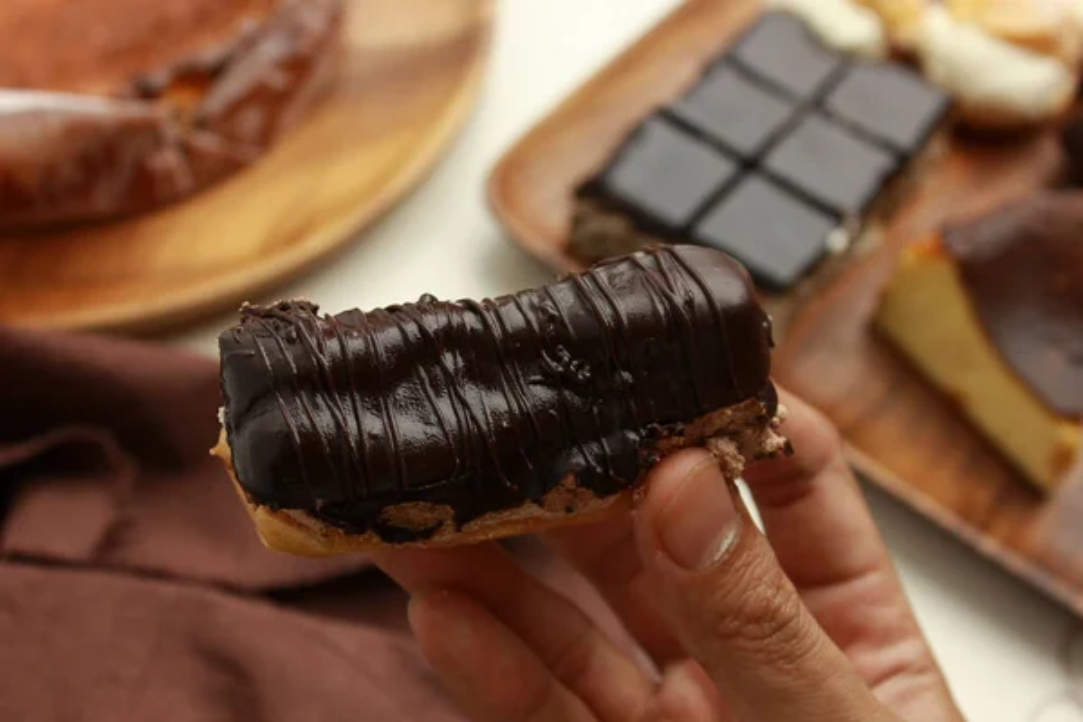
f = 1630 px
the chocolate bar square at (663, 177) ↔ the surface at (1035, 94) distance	12.5 centimeters
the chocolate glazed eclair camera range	25.2 centimeters
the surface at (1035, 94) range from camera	46.8 centimeters
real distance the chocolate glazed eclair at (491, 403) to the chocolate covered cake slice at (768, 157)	19.9 centimeters
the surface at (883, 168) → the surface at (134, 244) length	19.6 centimeters
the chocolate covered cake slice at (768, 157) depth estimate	42.9 centimeters
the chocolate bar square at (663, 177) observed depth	41.7 centimeters
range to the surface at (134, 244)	41.2 centimeters
